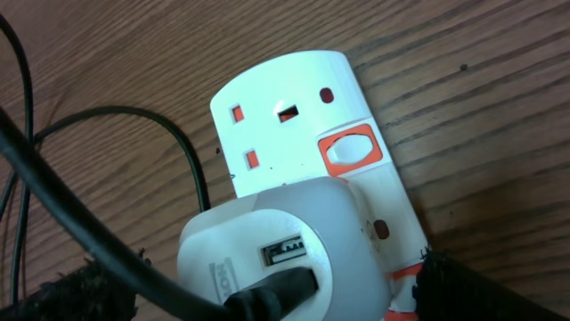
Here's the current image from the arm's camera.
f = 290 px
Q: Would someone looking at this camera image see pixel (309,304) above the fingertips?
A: No.
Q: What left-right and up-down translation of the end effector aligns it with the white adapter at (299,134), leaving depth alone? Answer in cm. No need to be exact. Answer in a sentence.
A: Jog 1 centimeter right and 3 centimeters up.
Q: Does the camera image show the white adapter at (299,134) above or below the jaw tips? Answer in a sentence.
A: In the camera image, the white adapter at (299,134) is above the jaw tips.
